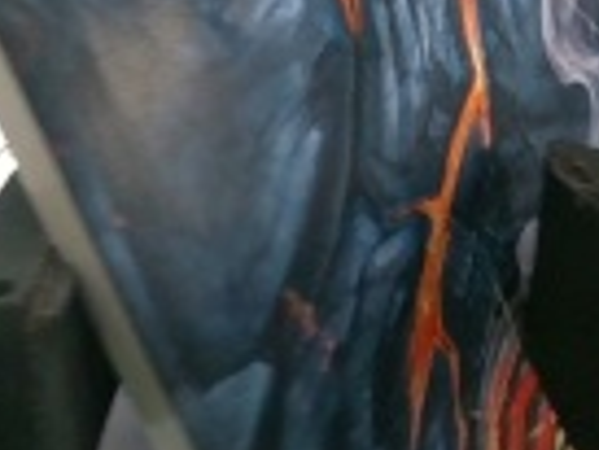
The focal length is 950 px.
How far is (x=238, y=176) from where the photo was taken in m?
0.085

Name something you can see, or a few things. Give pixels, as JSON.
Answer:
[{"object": "magazine", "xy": [478, 102]}]

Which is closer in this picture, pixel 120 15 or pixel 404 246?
pixel 120 15

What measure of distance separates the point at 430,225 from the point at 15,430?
49 mm

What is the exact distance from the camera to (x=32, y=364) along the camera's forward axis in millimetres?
70

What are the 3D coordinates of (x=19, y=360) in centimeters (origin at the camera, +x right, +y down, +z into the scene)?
(-2.1, 1.0, 7.0)

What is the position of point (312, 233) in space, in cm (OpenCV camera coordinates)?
(0.1, 0.1, 9.1)

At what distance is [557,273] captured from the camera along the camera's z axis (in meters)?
0.095

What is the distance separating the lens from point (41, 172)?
70mm

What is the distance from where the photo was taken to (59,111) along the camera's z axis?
0.225ft

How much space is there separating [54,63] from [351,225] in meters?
0.036

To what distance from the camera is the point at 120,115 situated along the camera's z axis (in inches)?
3.02

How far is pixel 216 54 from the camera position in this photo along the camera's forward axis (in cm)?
8.3

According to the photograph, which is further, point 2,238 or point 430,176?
point 430,176

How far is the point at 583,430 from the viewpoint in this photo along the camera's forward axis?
92 millimetres

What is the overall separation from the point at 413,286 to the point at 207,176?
0.029 m
